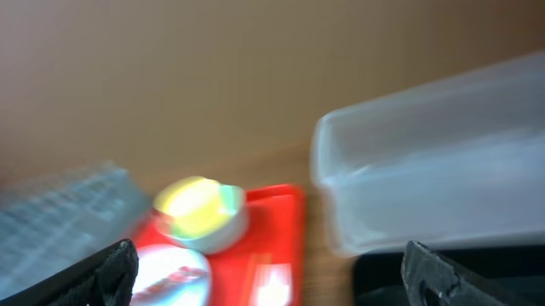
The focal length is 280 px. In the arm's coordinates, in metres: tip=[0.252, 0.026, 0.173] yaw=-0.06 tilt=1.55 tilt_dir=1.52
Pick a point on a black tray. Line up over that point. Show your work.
Black tray: pixel (381, 276)
Where the gripper would land: below the image
Gap right in the image ≈ 0.048 m
Gap up in the image ≈ 0.111 m
Image right, in the arm's axes = (cos(yaw), sin(yaw)) = (cos(-0.06), sin(-0.06)) = (0.998, -0.060)
Image up, in the arm's axes = (-sin(yaw), cos(yaw)) = (0.060, 0.998)
Move = gap right * image right + gap up * image up = 0.048 * (0.998, -0.060) + 0.111 * (0.060, 0.998) = (0.055, 0.108) m
New position = tip + move = (0.252, 0.026) + (0.055, 0.108) = (0.307, 0.134) m
Distance to move = sqrt(0.055^2 + 0.108^2) = 0.121 m
Lined up before the move (within 0.02 m)? 0.121 >= 0.02, so no
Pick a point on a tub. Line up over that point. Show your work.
Tub: pixel (426, 179)
Where the gripper would land: below the image
Gap right in the image ≈ 0.152 m
Gap up in the image ≈ 0.241 m
Image right, in the arm's axes = (cos(yaw), sin(yaw)) = (cos(-0.06), sin(-0.06)) = (0.998, -0.060)
Image up, in the arm's axes = (-sin(yaw), cos(yaw)) = (0.060, 0.998)
Move = gap right * image right + gap up * image up = 0.152 * (0.998, -0.060) + 0.241 * (0.060, 0.998) = (0.166, 0.231) m
New position = tip + move = (0.252, 0.026) + (0.166, 0.231) = (0.418, 0.257) m
Distance to move = sqrt(0.166^2 + 0.231^2) = 0.284 m
Lined up before the move (within 0.02 m)? 0.284 >= 0.02, so no
